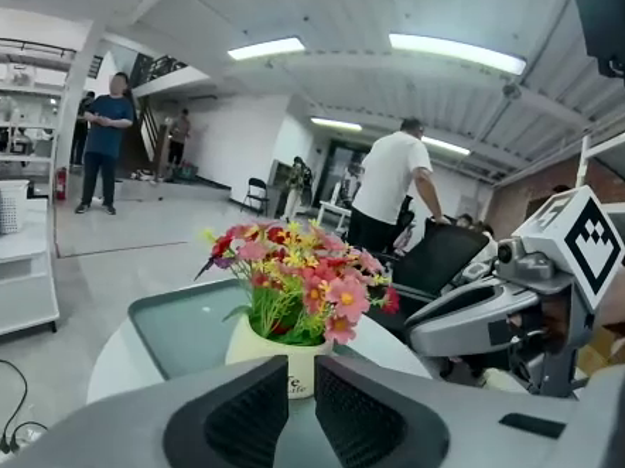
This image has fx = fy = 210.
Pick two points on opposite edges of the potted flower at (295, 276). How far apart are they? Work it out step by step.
Real size: about 16.1 cm
Edge pixels: (231, 341), (336, 236)
Size in the image = sqrt((336 - 231)^2 + (341 - 236)^2) = 148 px
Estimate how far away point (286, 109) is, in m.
4.060
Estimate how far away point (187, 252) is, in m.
2.016
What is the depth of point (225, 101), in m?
4.448
